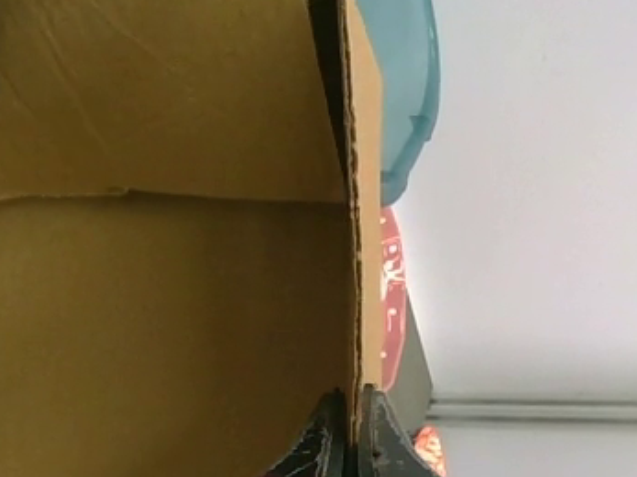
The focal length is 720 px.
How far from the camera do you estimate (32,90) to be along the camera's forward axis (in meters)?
0.162

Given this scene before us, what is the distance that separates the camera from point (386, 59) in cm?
60.9

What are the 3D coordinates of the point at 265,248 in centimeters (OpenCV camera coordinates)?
(-1.3, 0.3, 18.6)

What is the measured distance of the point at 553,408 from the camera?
814 millimetres

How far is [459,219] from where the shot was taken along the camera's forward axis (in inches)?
28.82

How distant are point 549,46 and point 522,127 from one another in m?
0.077

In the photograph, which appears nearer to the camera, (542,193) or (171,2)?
(171,2)

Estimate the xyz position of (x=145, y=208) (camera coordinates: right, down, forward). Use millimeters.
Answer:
(-45, -8, 195)

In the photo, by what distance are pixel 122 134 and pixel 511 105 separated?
0.536 meters

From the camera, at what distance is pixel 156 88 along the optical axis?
157 millimetres

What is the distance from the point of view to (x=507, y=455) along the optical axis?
78.2 centimetres

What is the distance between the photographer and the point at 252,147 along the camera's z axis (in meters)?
0.169

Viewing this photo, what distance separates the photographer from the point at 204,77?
15.2cm

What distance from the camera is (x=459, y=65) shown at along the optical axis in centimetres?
64.7

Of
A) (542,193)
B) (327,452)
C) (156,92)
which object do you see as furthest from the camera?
(542,193)

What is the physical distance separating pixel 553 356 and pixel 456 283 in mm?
144

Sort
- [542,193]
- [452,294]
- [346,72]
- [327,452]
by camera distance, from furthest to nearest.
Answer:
1. [452,294]
2. [542,193]
3. [346,72]
4. [327,452]

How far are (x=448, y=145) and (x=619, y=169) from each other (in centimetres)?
16.0

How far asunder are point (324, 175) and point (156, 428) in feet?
0.248

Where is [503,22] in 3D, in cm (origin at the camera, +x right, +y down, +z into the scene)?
(15.7, -18.1, 61.6)

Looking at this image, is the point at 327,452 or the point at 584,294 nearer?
the point at 327,452

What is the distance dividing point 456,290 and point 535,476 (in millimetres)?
220

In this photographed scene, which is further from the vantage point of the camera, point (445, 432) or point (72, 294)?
point (445, 432)
